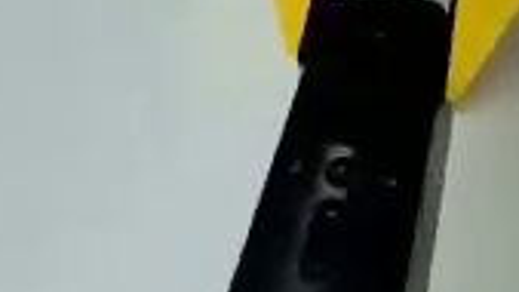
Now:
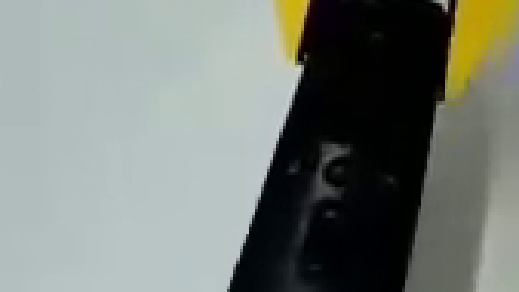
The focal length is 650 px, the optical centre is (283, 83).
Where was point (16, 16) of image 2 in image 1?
out of view
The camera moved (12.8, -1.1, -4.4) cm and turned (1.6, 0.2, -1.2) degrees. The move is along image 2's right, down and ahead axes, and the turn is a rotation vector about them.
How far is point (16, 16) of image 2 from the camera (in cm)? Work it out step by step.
Match in image 1: out of view, so can't triangulate
Depth by eye ≈ 27.7 cm
